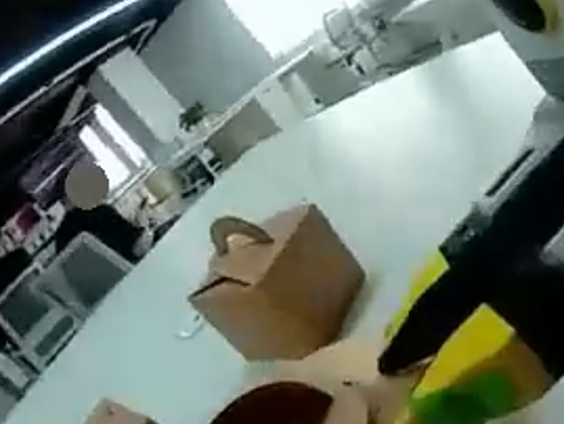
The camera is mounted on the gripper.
real distance point (128, 93) to point (57, 116) ... 1.13 m
deeper object, point (334, 11) vs point (177, 47) ... point (177, 47)
point (128, 93) depth (from camera) ... 5.49 m
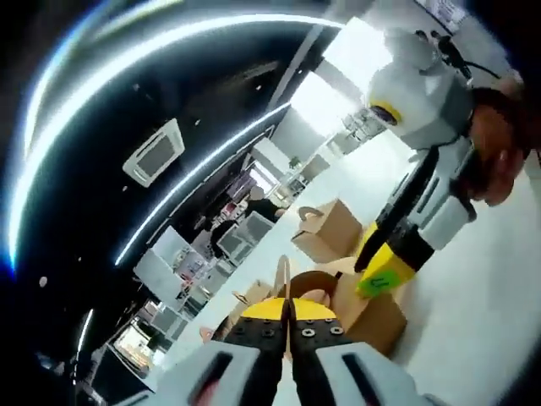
real distance point (255, 202) to point (157, 280) ... 3.91 m
deeper object, point (152, 278) vs point (292, 143) ... point (292, 143)
point (259, 158) depth (from camera) ... 5.56 m
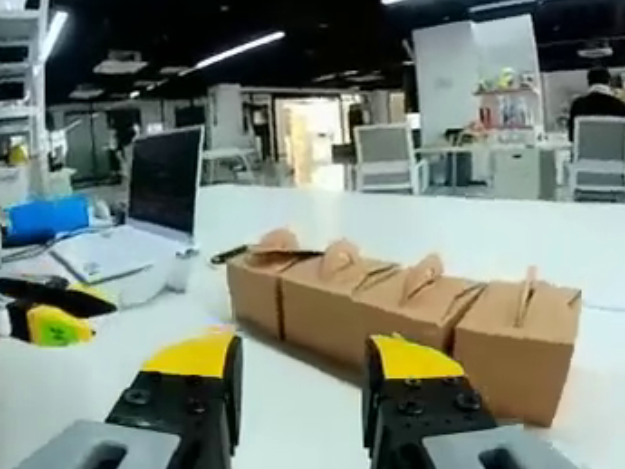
real distance point (557, 315) to point (305, 102) ... 5.24 m
deeper object, point (305, 102) vs point (75, 230) ... point (305, 102)
point (225, 46) depth (from camera) ... 4.79 m
